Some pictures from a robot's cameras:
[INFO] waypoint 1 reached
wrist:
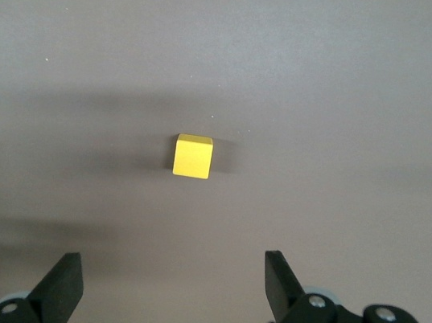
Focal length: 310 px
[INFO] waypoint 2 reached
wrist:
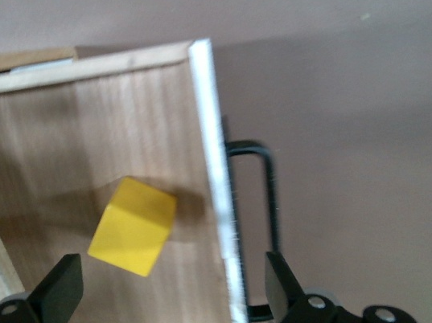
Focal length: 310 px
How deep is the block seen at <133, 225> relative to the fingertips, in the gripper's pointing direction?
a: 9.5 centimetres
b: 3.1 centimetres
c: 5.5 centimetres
b
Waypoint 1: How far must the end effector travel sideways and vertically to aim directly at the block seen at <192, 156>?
right: 1.1 centimetres / up: 1.3 centimetres
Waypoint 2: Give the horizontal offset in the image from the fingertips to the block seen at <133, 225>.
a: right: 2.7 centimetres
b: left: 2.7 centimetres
b
